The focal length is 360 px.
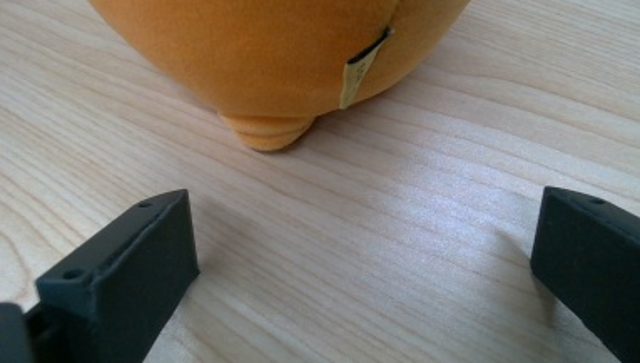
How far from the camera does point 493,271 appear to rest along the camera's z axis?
0.327ft

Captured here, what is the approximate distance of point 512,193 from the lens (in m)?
0.11

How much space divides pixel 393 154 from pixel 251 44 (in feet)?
0.20

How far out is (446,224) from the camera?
10.6cm

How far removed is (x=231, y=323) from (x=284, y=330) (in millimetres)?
14

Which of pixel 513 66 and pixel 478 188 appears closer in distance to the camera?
pixel 478 188

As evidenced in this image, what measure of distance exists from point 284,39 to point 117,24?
40 millimetres

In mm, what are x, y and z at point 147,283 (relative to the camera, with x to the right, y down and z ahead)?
(-32, 19, 68)

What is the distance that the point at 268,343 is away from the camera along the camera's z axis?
0.308ft

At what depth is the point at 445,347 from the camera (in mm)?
92

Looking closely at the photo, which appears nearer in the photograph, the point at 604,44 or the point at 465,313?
the point at 465,313

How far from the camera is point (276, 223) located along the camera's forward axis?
0.11m

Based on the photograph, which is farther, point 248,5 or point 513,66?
point 513,66

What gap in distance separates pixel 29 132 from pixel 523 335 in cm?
16.5

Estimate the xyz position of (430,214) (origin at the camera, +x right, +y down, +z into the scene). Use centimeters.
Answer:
(3.3, 1.0, 10.7)

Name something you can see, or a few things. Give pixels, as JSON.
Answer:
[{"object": "small tag", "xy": [360, 71]}]

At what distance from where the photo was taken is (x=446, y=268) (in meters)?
0.10

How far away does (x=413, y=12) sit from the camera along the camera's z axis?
7.0 centimetres
